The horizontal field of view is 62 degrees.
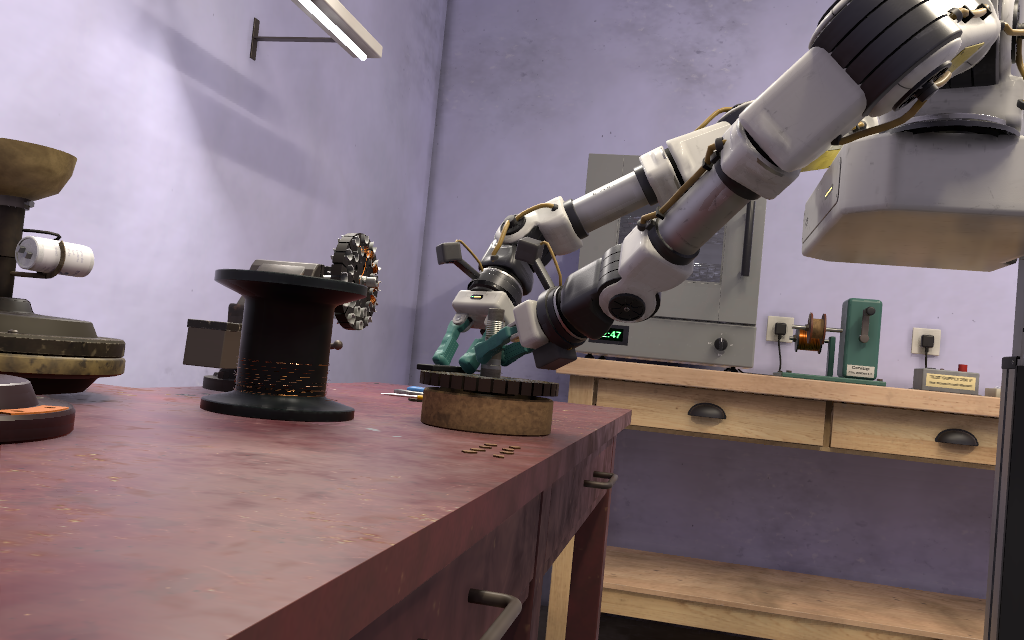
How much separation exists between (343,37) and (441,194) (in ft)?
4.491

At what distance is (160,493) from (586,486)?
88.5cm

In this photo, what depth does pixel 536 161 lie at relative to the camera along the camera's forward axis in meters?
3.050

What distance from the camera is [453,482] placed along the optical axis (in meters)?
0.555

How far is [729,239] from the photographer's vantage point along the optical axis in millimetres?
2321

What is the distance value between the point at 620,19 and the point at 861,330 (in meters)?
1.416

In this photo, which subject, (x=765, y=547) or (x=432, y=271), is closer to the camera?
(x=765, y=547)

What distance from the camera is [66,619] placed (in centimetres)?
23.9

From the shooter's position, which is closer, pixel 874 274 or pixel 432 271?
pixel 874 274

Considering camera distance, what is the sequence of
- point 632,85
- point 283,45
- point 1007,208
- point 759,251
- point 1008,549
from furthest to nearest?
point 632,85 → point 759,251 → point 283,45 → point 1008,549 → point 1007,208

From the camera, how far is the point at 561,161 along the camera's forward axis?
9.944 ft

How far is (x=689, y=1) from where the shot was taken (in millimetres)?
2971

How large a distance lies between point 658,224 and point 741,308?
157.8 centimetres

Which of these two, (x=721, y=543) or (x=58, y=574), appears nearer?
(x=58, y=574)

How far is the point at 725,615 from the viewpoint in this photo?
230.9 cm

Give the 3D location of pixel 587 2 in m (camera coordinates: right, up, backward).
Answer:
(0.269, 1.132, -3.047)

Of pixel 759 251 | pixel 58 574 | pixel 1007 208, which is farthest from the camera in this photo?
pixel 759 251

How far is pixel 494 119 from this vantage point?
3.093 metres

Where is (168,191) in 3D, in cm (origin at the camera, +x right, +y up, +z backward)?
(-65.6, 24.6, -163.3)

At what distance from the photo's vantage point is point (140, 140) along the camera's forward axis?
1541mm

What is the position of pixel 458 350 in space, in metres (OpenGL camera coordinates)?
(-0.192, -0.109, -3.067)

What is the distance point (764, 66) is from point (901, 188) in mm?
2233

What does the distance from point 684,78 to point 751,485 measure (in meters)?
1.404
